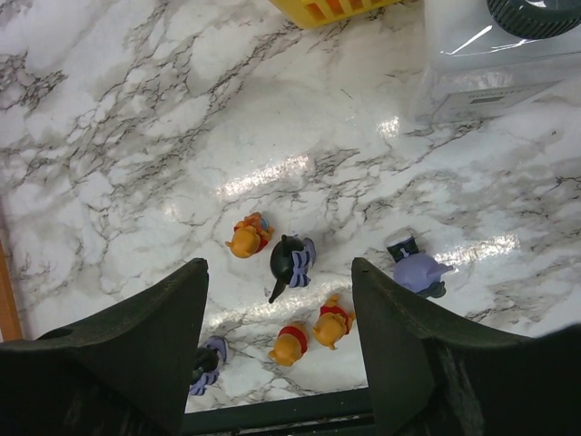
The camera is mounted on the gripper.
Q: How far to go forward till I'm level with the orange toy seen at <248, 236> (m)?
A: 0.096 m
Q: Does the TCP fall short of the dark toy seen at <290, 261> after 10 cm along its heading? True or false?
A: false
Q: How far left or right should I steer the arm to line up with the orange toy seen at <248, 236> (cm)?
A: left: 2.9 cm
